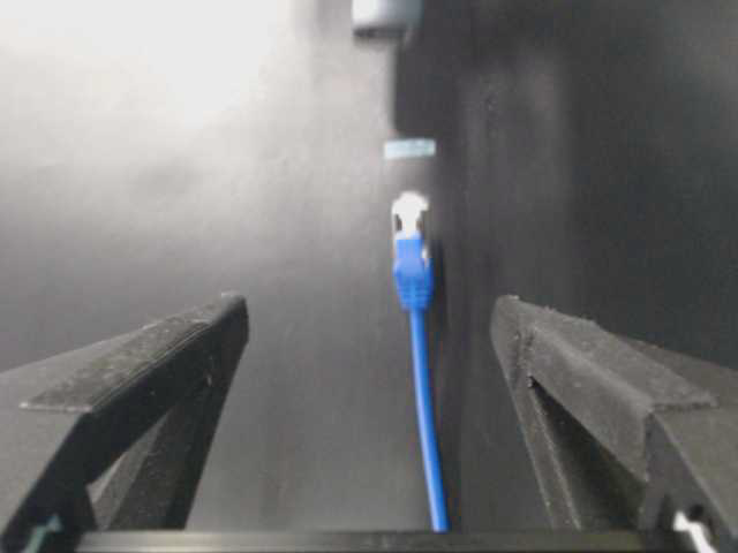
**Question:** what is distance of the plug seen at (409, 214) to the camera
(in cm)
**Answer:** 24.0

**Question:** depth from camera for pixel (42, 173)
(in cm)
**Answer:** 27.5

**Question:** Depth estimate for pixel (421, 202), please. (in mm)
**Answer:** 243

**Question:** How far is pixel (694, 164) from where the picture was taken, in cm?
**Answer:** 25.0

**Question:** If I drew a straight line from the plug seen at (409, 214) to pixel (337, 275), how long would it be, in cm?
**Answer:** 3.4

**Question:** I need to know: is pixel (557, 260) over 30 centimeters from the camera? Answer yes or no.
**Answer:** no

